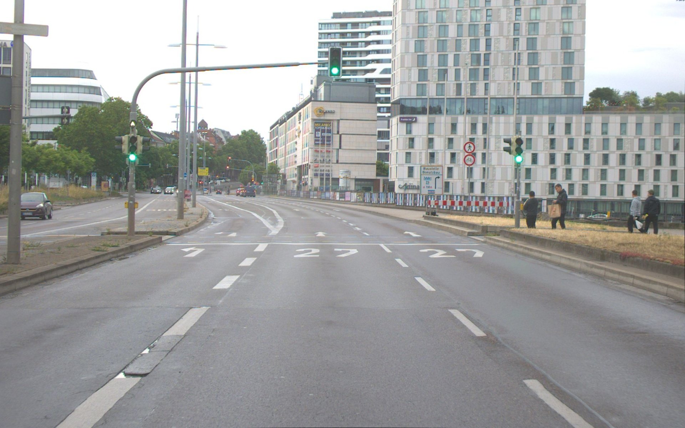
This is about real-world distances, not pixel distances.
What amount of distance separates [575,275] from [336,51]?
17.6m

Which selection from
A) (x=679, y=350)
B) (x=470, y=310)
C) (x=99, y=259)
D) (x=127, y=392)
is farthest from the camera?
(x=99, y=259)

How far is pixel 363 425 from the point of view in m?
8.30

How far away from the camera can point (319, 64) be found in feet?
128

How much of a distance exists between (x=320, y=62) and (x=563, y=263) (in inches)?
597

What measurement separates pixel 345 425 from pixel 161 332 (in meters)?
6.06

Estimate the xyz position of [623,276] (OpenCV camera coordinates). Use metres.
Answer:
(4.87, 1.14, 21.00)

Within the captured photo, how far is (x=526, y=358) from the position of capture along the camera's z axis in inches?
458

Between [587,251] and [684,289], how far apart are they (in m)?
8.98

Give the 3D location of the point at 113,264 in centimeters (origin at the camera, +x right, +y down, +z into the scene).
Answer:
(-486, 116, 2626)

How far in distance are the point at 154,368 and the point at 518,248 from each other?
22708 millimetres

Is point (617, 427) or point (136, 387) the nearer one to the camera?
point (617, 427)

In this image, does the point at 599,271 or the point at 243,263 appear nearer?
the point at 599,271

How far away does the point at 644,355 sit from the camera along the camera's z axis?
11.8 meters

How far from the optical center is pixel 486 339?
13161mm

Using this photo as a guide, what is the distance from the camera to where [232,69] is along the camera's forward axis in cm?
3901

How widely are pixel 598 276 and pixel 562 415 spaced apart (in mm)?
14418

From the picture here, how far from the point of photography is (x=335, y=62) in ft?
129

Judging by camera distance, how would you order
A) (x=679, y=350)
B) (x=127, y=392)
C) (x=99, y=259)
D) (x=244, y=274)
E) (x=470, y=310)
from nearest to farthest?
(x=127, y=392) → (x=679, y=350) → (x=470, y=310) → (x=244, y=274) → (x=99, y=259)

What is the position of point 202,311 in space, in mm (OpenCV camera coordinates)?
(-1806, 1333, 16087)

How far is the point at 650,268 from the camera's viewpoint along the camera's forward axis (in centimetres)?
2110

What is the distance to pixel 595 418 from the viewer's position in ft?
27.9

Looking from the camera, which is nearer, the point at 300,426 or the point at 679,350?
the point at 300,426
